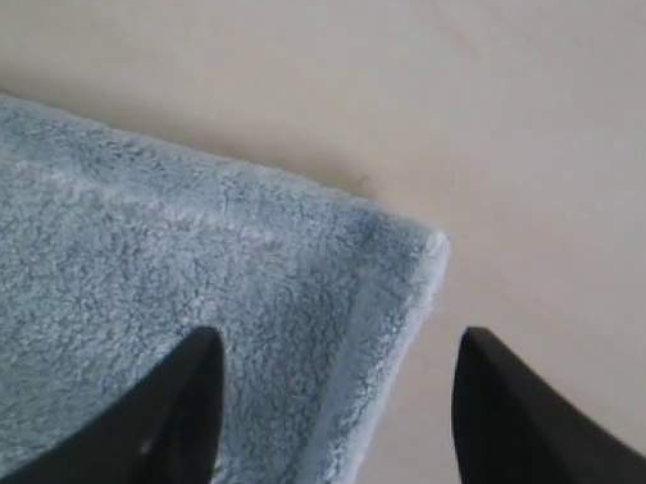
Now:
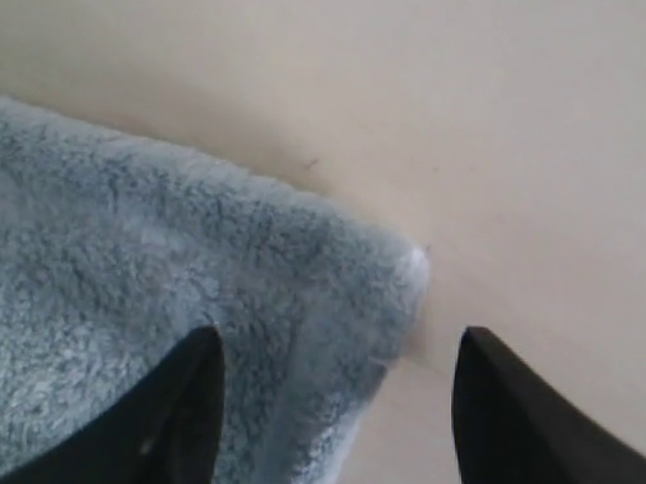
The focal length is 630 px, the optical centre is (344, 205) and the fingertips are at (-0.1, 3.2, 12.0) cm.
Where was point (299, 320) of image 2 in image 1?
[355, 290]
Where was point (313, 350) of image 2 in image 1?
[367, 309]
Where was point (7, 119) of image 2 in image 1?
[154, 149]
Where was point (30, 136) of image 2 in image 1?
[170, 160]
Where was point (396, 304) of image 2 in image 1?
[428, 268]
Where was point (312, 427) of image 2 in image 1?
[368, 362]
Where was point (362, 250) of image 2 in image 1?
[402, 233]
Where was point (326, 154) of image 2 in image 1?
[372, 172]
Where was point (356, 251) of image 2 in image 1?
[398, 234]
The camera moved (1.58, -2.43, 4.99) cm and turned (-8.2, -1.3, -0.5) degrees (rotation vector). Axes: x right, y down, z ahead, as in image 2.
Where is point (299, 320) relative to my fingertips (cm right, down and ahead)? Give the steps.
Same point in image 1: (355, 290)
Lens distortion: small
Corrected for the turn = (355, 290) rotated by (8.2, 1.3, 0.5) degrees = (369, 200)
Shift in y = 200 − 320 = -120 px
Pixels from centre = 200 − 205 = -5 px
Depth = (focal length × move down − pixels from centre × move ahead) ÷ shift = (630 × (-2.43) − (-5) × 4.99) ÷ (-120) = (-1530.9 − (-24.95)) ÷ (-120) = -1505.95 ÷ (-120) = 12.5 cm
Right of the camera = (x − centre x) × depth ÷ focal length = (299 − 344) × 12.5 ÷ 630 = -0.9 cm
Down from the camera = (y − centre y) × depth ÷ focal length = (320 − 205) × 12.5 ÷ 630 = 2.3 cm
From the fingertips = (right, down, depth) − fingertips = (-0.9, 2.3, 12.5) − (-0.1, 3.2, 12.0) = (-0.8, -0.9, 0.5) cm
Between the fingers? maybe
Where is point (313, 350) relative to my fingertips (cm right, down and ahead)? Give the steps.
Same point in image 1: (367, 309)
Lens distortion: small
Corrected for the turn = (367, 309) rotated by (8.2, 1.3, 0.5) degrees = (380, 218)
Shift in y = 218 − 350 = -132 px
Pixels from centre = 218 − 205 = 13 px
Depth = (focal length × move down − pixels from centre × move ahead) ÷ shift = (630 × (-2.43) − 13 × 4.99) ÷ (-132) = (-1530.9 − 64.87) ÷ (-132) = -1595.77 ÷ (-132) = 12.1 cm
Right of the camera = (x − centre x) × depth ÷ focal length = (313 − 344) × 12.1 ÷ 630 = -0.6 cm
Down from the camera = (y − centre y) × depth ÷ focal length = (350 − 205) × 12.1 ÷ 630 = 2.8 cm
From the fingertips = (right, down, depth) − fingertips = (-0.6, 2.8, 12.1) − (-0.1, 3.2, 12.0) = (-0.5, -0.4, 0.1) cm
Between the fingers? yes
